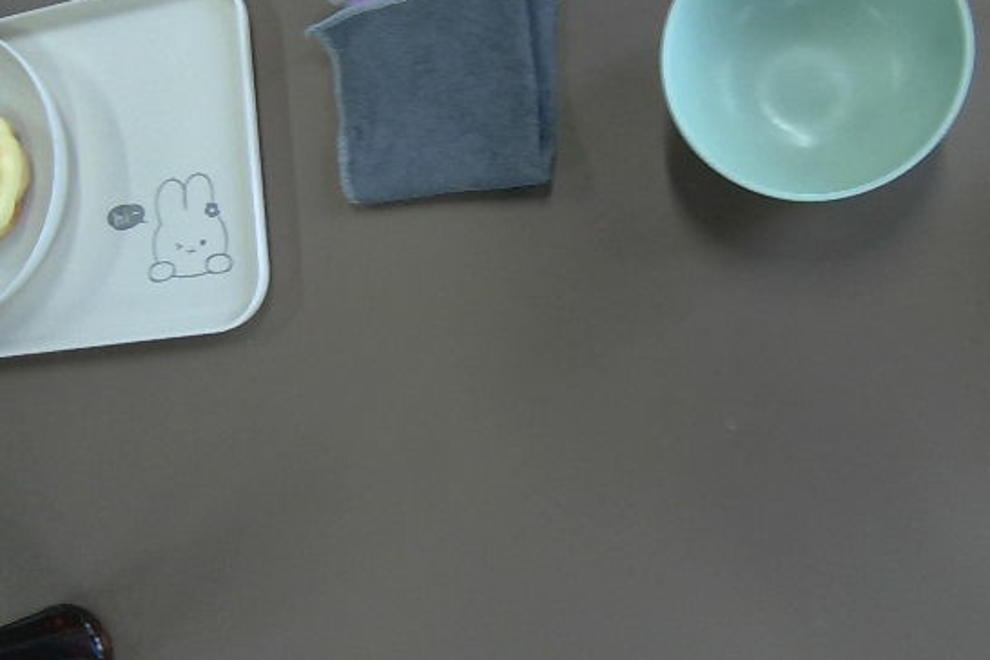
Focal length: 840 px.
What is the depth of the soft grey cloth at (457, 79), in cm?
50.6
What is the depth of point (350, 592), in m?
0.478
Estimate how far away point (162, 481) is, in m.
0.513
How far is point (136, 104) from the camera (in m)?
0.531
